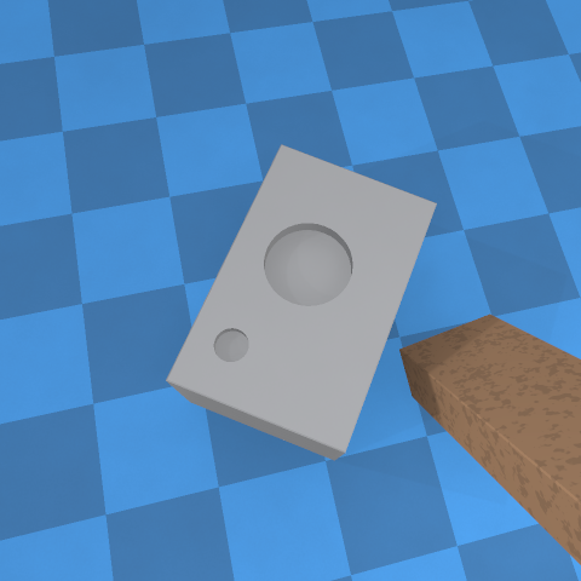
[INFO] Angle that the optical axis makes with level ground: 71 degrees
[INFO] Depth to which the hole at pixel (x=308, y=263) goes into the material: 0.007 m
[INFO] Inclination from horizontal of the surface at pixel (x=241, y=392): 0 degrees
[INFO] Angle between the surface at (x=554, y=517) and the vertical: 0 degrees
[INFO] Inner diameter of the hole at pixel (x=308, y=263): 0.034 m
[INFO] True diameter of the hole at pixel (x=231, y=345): 0.013 m
